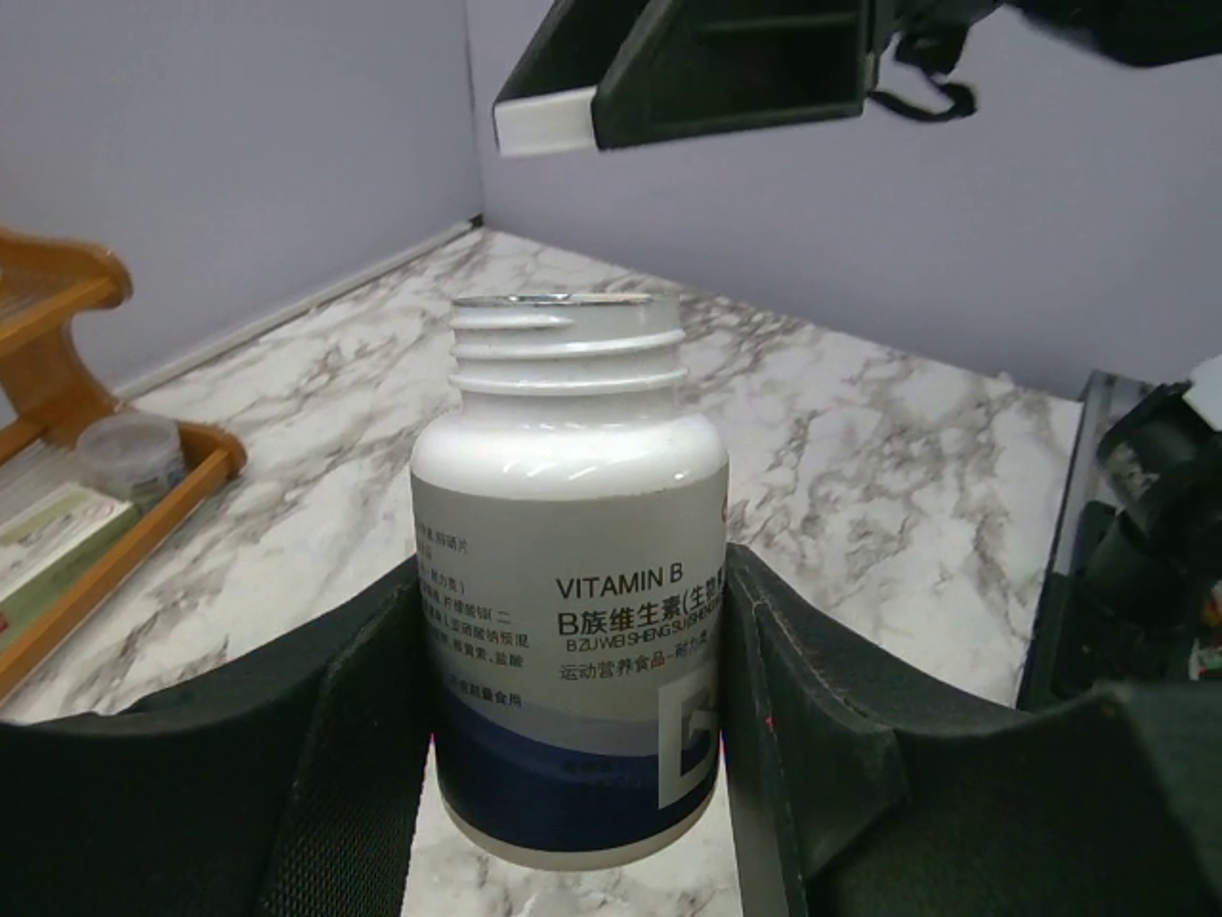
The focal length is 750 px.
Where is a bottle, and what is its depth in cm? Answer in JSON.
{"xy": [569, 491], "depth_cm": 9.8}
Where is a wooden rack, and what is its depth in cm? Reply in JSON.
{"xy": [52, 281], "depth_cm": 46.6}
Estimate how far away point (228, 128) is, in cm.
66.8
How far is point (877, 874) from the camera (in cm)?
6.4
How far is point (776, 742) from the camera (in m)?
0.092
